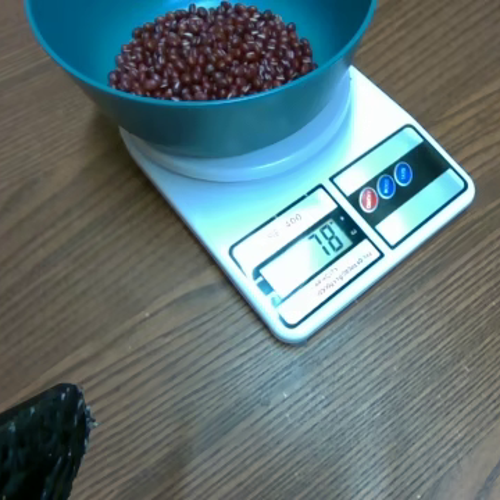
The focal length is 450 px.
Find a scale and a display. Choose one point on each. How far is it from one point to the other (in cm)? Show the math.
Scale: pixel (309, 213), depth ≈ 25.4 cm
Display: pixel (324, 242), depth ≈ 25.0 cm
Gap in the image plane ≈ 1.9 cm
Depth gap = 25.4 − 25.0 = 0.4 cm
Straight-line distance = √(gap in the image plane² + depth gap²) = √(1.9² + 0.4²) = 1.9 cm
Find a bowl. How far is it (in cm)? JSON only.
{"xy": [210, 129], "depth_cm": 20.0}
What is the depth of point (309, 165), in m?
0.265
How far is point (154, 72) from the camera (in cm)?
25.1
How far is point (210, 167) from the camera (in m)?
0.246
